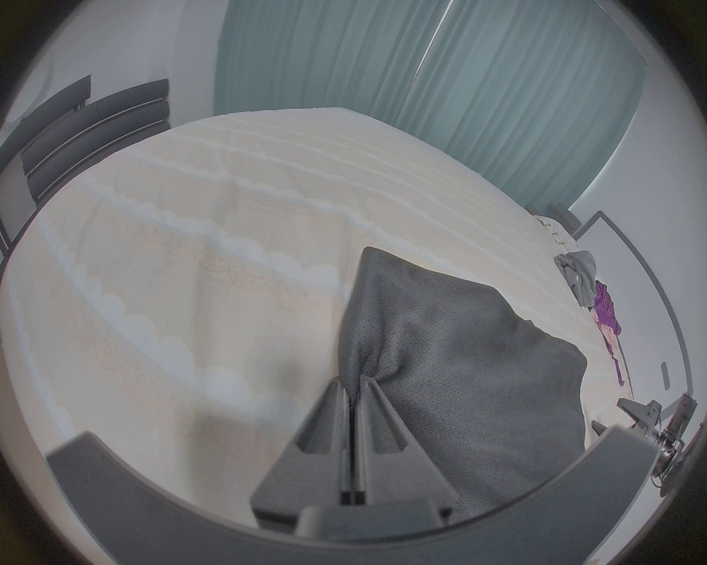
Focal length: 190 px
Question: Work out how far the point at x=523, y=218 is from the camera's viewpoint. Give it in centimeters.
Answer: roughly 64.8 centimeters

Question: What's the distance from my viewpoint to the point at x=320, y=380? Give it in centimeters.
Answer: roughly 8.4 centimeters

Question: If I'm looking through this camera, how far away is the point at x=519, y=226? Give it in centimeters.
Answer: roughly 47.7 centimeters

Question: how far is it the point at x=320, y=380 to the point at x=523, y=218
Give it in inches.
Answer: roughly 39.9 inches

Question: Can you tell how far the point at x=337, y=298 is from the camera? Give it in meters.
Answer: roughly 0.114 meters

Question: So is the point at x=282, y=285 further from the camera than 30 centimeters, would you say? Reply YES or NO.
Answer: NO

